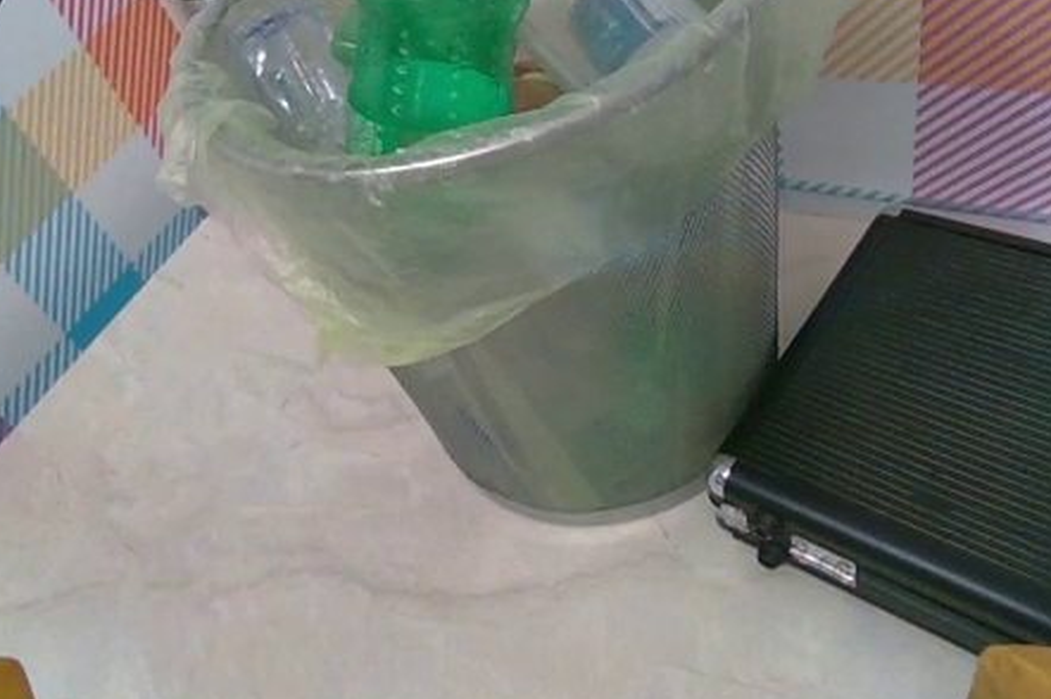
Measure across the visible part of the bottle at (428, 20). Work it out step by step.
Physical size ≈ 6.9 cm
Endpoints: (358, 19), (520, 23)
Apparent size = √((520 − 358)² + (23 − 19)²) = 162 px
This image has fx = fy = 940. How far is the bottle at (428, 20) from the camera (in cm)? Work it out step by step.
Depth = focal length × physical size ÷ apparent size = 940 × 6.9 ÷ 162 = 40.0 cm
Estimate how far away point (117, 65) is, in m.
0.806
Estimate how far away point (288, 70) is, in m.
0.424
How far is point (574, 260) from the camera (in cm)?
35.1
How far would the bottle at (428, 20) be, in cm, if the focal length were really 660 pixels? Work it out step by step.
Depth = focal length × physical size ÷ apparent size = 660 × 6.9 ÷ 162 = 28.1 cm
